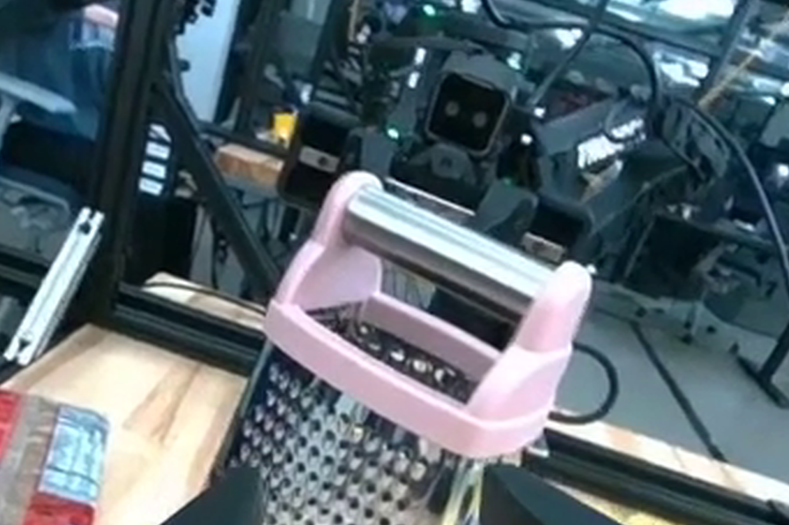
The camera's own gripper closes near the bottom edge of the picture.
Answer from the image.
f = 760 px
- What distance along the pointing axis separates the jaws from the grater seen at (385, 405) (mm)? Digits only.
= 159
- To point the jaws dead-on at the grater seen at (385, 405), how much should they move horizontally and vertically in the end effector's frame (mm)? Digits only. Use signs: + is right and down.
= [14, 51]
